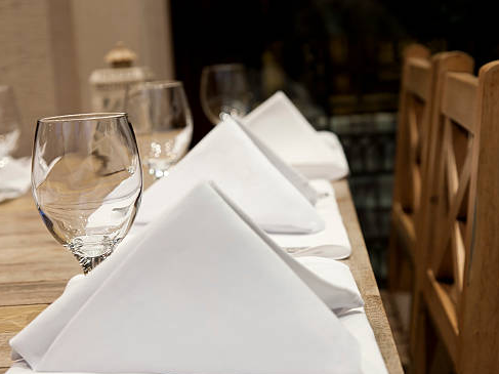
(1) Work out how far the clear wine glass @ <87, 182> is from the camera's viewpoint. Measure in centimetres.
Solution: Seen from the camera, the clear wine glass @ <87, 182> lies at a depth of 97.6cm.
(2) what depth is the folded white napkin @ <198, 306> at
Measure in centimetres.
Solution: The camera sees the folded white napkin @ <198, 306> at a depth of 91.8cm.
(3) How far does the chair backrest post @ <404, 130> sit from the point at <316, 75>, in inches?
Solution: The distance separating the point at <316, 75> and the chair backrest post @ <404, 130> is roughly 26.6in.
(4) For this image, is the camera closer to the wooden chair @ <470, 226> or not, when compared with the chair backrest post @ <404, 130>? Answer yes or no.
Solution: Yes.
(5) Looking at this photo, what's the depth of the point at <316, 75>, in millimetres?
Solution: The point at <316, 75> appears at a camera distance of 2890mm.
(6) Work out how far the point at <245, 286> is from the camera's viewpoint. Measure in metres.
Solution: The camera sees the point at <245, 286> at a depth of 0.917m.
